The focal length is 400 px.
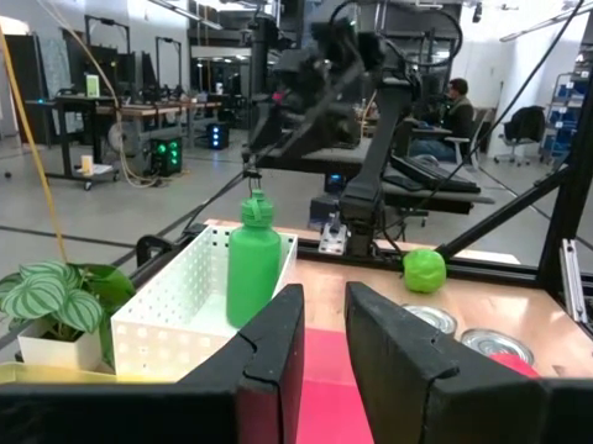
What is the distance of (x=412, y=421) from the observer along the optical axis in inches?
2.53

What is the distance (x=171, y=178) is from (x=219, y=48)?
209.1 cm

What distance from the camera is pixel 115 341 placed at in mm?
361

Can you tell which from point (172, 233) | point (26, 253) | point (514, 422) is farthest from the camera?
point (172, 233)

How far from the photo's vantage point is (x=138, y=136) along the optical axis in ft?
14.738

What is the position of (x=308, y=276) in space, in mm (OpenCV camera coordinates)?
(21, 102, 742)

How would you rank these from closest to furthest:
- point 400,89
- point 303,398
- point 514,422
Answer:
point 514,422, point 303,398, point 400,89

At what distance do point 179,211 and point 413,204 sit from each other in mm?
2807

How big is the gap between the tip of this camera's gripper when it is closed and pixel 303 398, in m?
0.379

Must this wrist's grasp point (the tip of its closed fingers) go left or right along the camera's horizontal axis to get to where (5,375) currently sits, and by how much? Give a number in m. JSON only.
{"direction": "left", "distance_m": 0.284}

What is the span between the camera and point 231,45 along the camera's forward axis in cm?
550.5

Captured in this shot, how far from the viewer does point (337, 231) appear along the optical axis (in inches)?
35.73

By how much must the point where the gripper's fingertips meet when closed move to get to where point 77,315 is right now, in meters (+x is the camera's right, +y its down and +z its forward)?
(-0.225, 0.072, 0.278)

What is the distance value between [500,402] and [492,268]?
848 millimetres

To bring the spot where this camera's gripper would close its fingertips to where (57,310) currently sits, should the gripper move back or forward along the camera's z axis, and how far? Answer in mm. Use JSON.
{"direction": "forward", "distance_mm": 261}

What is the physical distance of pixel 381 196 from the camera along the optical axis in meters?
0.796

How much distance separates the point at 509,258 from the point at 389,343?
93.2cm

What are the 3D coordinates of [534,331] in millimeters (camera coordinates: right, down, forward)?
(367, 169, 622)

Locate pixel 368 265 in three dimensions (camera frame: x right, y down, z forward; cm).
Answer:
(14.2, 8.7, 79.9)

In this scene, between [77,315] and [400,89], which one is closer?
[77,315]

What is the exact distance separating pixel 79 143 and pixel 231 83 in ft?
7.082

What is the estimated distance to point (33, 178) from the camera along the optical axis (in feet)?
14.109

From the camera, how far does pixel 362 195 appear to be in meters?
0.783

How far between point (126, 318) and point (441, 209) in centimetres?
101.0

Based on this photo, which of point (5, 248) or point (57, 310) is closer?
point (57, 310)

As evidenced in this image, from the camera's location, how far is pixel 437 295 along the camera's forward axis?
71.0 centimetres
